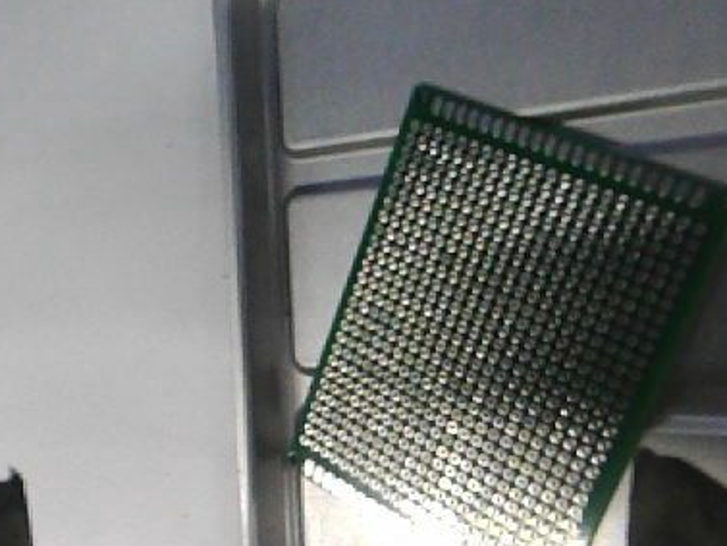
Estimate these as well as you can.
Camera distance of the surface at (72, 494)? Use cm.
Answer:
I'd say 23.1 cm.
Camera distance of the surface at (685, 448)? Use cm.
Answer:
I'd say 15.4 cm.
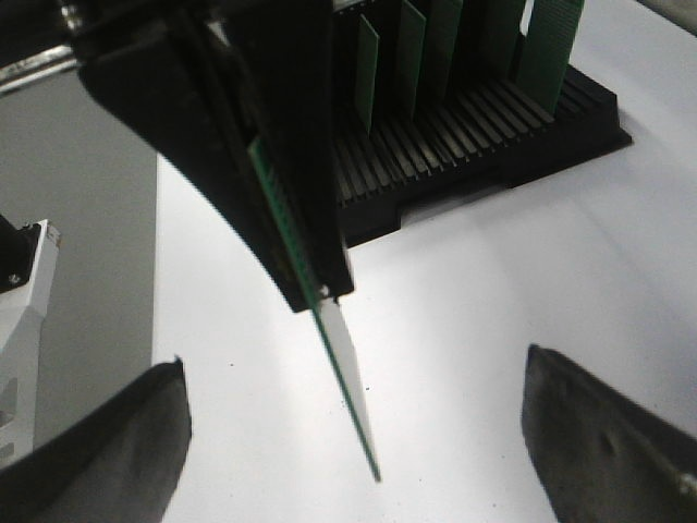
Camera distance of the surface at (598, 99)? Use cm.
Answer:
I'd say 37.2 cm.
Camera distance of the surface at (246, 321)? Use cm.
Answer:
I'd say 37.5 cm.
